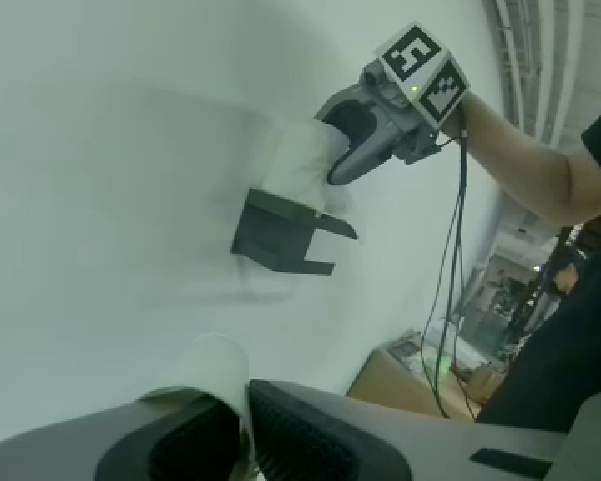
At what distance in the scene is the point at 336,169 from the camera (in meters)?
0.301

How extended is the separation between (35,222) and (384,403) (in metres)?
1.290

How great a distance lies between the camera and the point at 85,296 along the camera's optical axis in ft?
0.725

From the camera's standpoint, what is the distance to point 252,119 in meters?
0.322

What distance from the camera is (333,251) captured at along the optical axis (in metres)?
0.567

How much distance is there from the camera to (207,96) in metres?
0.268

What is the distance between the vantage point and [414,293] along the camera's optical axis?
4.141ft

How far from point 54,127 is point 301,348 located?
2.116 feet

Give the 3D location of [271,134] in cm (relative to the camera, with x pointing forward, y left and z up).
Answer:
(35.2, 3.8, 15.3)

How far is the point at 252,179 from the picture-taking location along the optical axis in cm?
35.3

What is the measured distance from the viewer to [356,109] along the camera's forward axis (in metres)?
0.312

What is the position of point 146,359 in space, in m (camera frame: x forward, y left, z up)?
(0.300, 0.223, -0.178)

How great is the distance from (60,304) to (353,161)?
0.382 metres

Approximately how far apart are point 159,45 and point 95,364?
0.409 metres

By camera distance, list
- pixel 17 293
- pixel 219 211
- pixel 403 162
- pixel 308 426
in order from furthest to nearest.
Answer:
pixel 403 162
pixel 219 211
pixel 17 293
pixel 308 426

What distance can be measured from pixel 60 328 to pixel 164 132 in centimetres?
26.9

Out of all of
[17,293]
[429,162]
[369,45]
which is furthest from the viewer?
[429,162]

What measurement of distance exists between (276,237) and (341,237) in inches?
8.14

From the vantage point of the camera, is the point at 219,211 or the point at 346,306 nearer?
the point at 219,211

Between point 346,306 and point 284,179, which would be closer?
point 284,179

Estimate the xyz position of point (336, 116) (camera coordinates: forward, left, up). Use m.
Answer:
(0.327, -0.051, 0.164)

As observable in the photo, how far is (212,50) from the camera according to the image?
0.252 meters

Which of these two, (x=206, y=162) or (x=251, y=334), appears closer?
(x=206, y=162)
